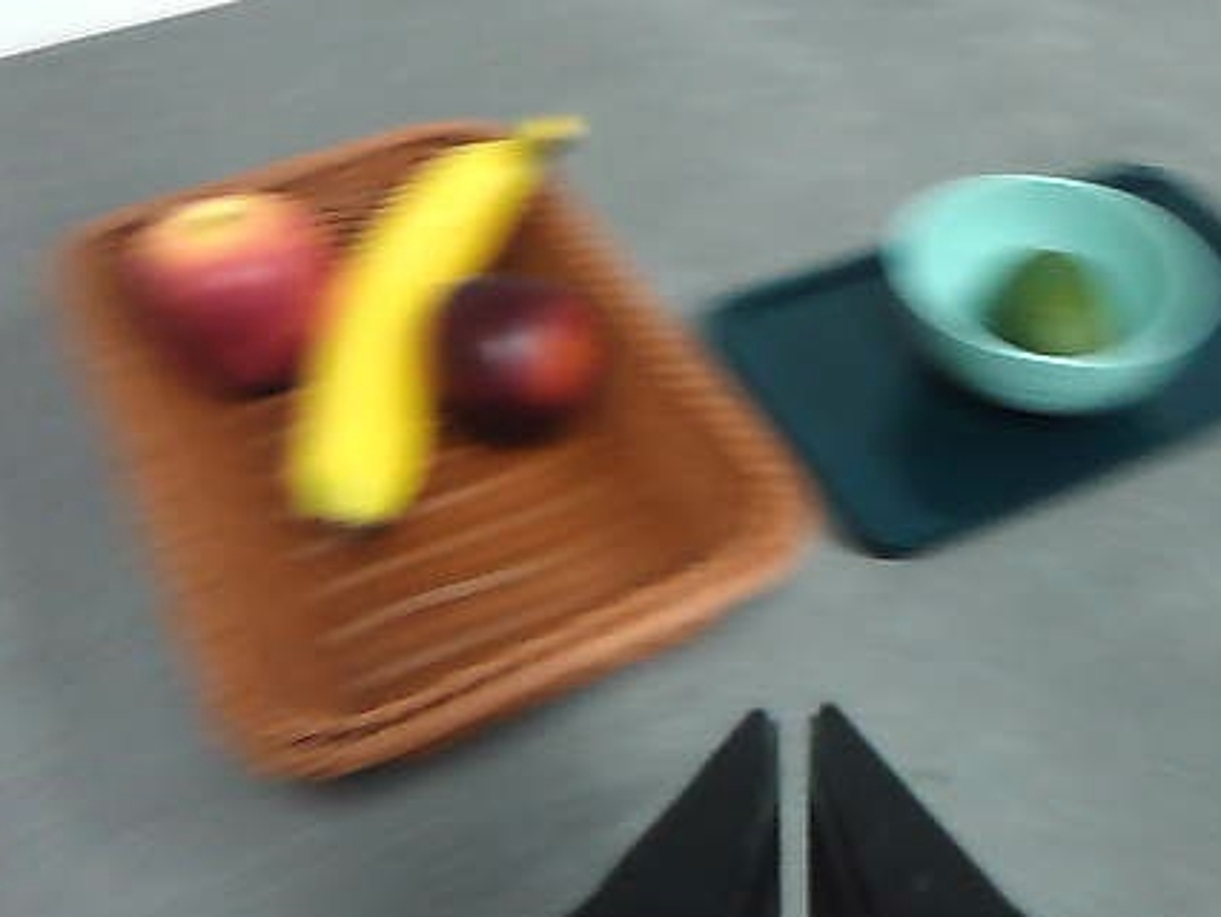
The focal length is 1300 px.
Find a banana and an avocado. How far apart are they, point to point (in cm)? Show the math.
Banana: at (362, 419), depth ≈ 48.0 cm
Avocado: at (1050, 310), depth ≈ 52.6 cm
Offset in the image plane ≈ 26.6 cm
Depth offset = 52.6 - 48.0 = 4.6 cm
Straight-line distance = sqrt(offset in the image plane^2 + depth offset^2) = sqrt(26.6^2 + 4.6^2) = 27.0 cm
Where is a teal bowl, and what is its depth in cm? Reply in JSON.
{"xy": [955, 245], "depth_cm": 56.6}
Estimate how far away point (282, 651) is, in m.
0.439
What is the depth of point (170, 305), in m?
0.501
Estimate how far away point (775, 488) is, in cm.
44.2
